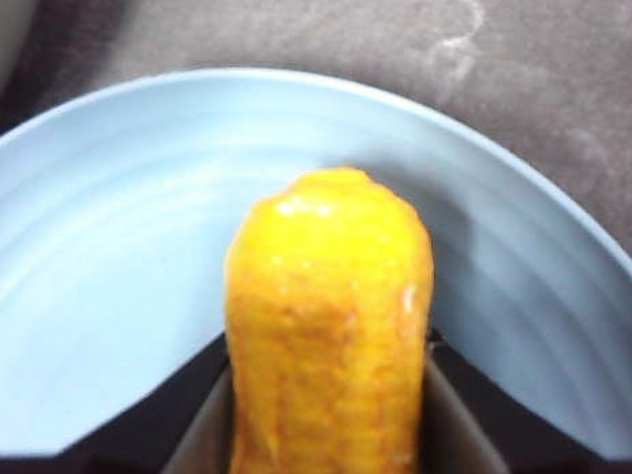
Input: How much deeper does point (534, 407) sit in the image than the corn at (328, 308)? (in inches)
Output: 1.1 in
Input: Tell me the distance between the corn at (328, 308) and point (407, 171). (in inches)
Output: 1.8 in
Input: How far off is point (619, 428) from whoever took this picture? (in inches)
Output: 4.7 in
Input: How far apart are point (373, 48) and point (406, 85) in real space, point to point? (in inches)
Output: 0.5 in
Input: Guess how far point (23, 450) is from the lens. (in inches)
Output: 5.9 in
Input: How far does point (410, 418) lie from the point of view of this shot? (in inches)
Output: 4.1 in
Input: Order point (373, 48) and point (407, 171) by distance to the camera: which is closest?
Output: point (407, 171)
Input: Tell me how far into the scene point (406, 85) sits, measured from the camera. (in inches)
Output: 5.9 in
